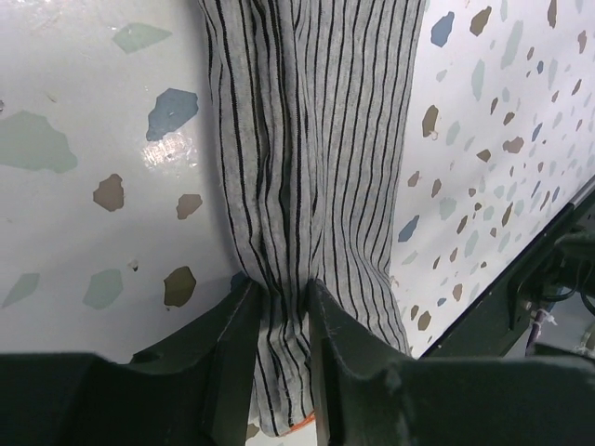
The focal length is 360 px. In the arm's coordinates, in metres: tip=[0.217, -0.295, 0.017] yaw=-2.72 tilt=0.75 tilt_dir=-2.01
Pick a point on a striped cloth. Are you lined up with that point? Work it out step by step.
Striped cloth: pixel (310, 74)
Where the gripper would land if lowered vertically: (283, 285)
Gap right in the image ≈ 0.013 m
Gap up in the image ≈ 0.080 m
Image right, in the arm's axes = (cos(yaw), sin(yaw)) = (cos(-2.72), sin(-2.72)) = (-0.912, -0.409)
Image up, in the arm's axes = (-sin(yaw), cos(yaw)) = (0.409, -0.912)
Move = gap right × image right + gap up × image up = 0.013 × (-0.912, -0.409) + 0.080 × (0.409, -0.912) = (0.021, -0.078) m
New position = tip + move = (0.217, -0.295) + (0.021, -0.078) = (0.238, -0.373) m
Length of the move = √(0.021² + (-0.078)²) = 0.081 m
Lined up (within 0.02 m)? 0.081 ≥ 0.02, so no
